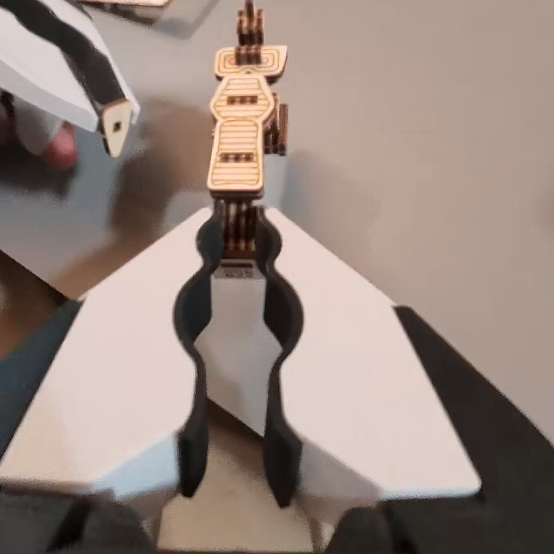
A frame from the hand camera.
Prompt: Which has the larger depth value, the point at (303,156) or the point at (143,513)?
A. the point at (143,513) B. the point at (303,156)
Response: B

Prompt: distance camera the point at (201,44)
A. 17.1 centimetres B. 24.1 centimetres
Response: B

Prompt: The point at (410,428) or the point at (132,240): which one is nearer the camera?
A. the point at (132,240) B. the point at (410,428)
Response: B

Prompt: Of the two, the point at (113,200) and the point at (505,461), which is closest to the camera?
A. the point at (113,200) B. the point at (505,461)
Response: B

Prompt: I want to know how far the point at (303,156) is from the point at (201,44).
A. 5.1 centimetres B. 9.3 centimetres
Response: B

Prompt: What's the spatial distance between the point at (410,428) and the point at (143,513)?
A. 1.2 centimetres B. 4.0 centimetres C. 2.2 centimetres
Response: B

